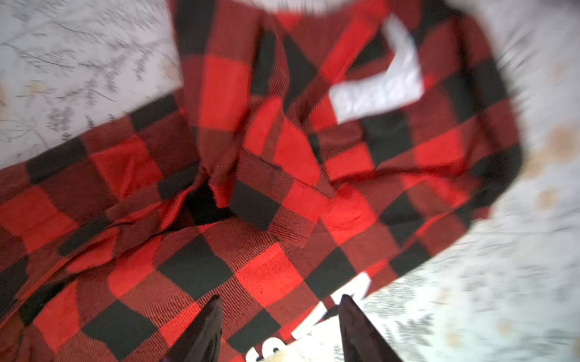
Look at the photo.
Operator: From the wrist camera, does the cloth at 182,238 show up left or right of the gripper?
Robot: Left
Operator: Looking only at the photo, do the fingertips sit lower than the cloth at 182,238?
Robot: Yes
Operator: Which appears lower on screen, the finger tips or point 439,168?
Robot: The finger tips
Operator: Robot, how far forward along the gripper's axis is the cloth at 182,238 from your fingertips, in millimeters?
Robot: 61 mm
